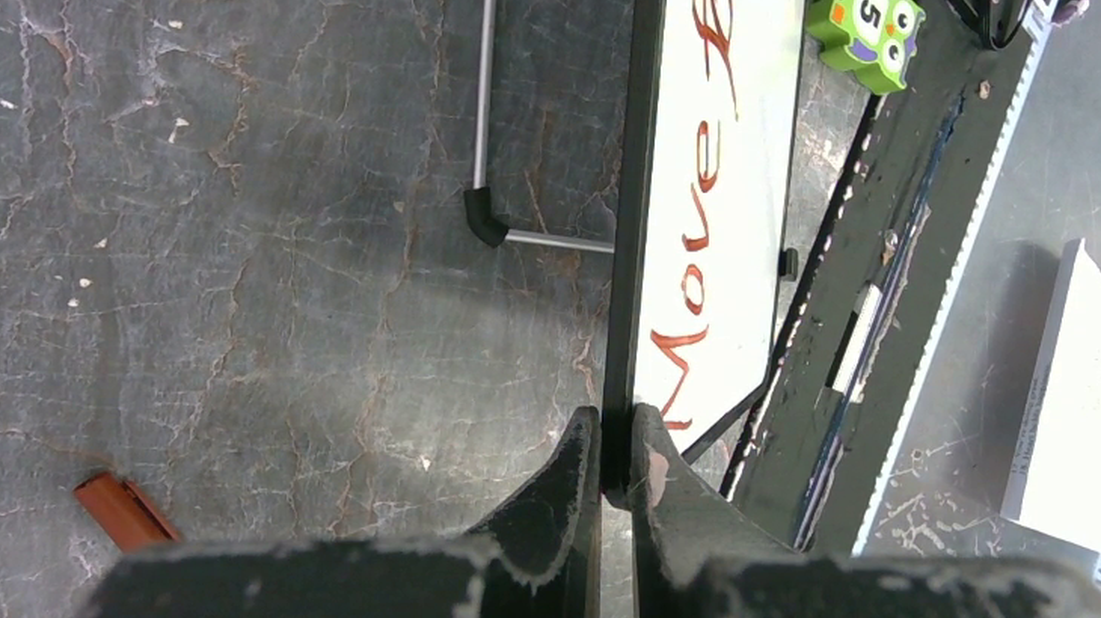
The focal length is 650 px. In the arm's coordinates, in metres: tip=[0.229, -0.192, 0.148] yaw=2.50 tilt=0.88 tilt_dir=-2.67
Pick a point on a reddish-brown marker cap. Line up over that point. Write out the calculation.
Reddish-brown marker cap: pixel (124, 510)
Spot straight below the gripper: (460, 349)
Gap right in the picture ≈ -0.117 m
Gap up in the picture ≈ -0.045 m
Picture right, in the arm's axes = (cos(yaw), sin(yaw)) = (cos(2.50), sin(2.50)) = (-0.801, 0.598)
Picture up, in the arm's axes = (-sin(yaw), cos(yaw)) = (-0.598, -0.801)
Move = gap right × picture right + gap up × picture up = -0.117 × (-0.801, 0.598) + (-0.045) × (-0.598, -0.801) = (0.121, -0.034) m
Goal = tip + move = (0.229, -0.192) + (0.121, -0.034) = (0.350, -0.226) m
Length of the move = √(0.121² + (-0.034)²) = 0.126 m
Lined up already (within 0.02 m)? 0.126 ≥ 0.02, so no
